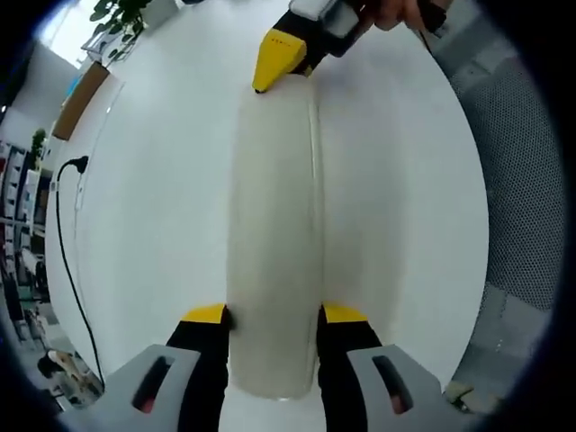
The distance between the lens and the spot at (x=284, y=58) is 0.086 meters.
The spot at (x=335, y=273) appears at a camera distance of 0.124 meters.
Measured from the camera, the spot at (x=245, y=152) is 0.113 meters away.
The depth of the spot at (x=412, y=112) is 0.125 meters.
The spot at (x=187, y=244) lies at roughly 0.144 meters from the camera.
